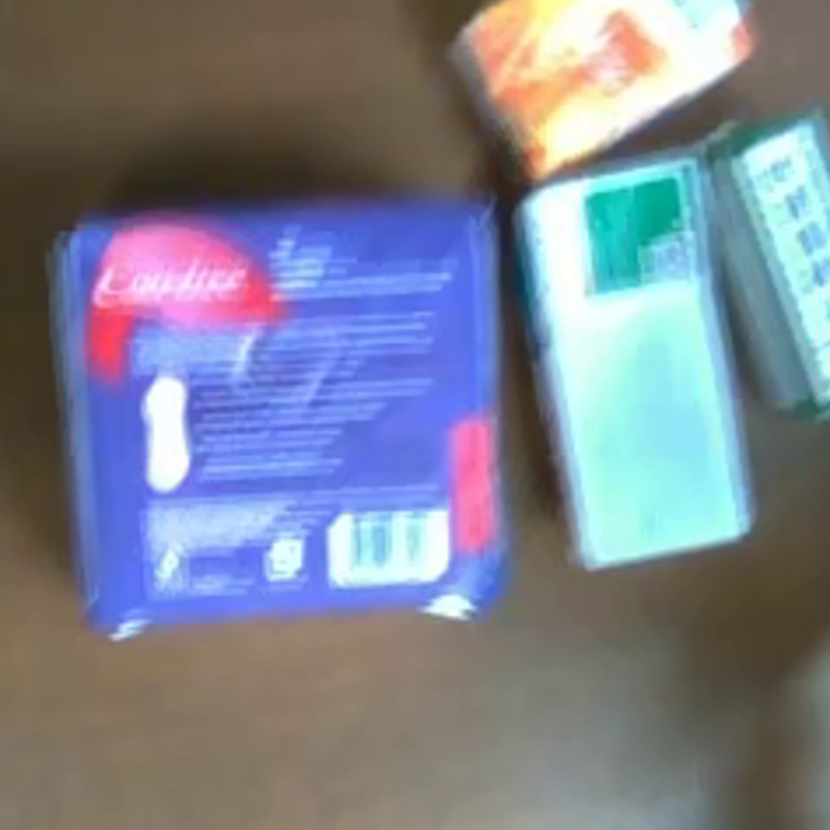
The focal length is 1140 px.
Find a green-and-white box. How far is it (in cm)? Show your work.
Position in the image: (614, 229)
Edge pixels: (605, 170), (663, 554)
Apparent size = √((663 − 605)² + (554 − 170)²) = 388 px
Real size ≈ 12.4 cm
Distance = focal length × real size ÷ apparent size = 1140 × 12.4 ÷ 388 = 36.4 cm
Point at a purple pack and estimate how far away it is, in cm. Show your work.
Position in the image: (281, 327)
Edge pixels: (72, 427), (495, 405)
Apparent size = √((495 − 72)² + (427 − 405)²) = 424 px
Real size ≈ 12.2 cm
Distance = focal length × real size ÷ apparent size = 1140 × 12.2 ÷ 424 = 32.8 cm
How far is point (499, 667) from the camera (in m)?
0.396
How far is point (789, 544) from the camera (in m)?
0.395
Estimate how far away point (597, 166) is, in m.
0.377
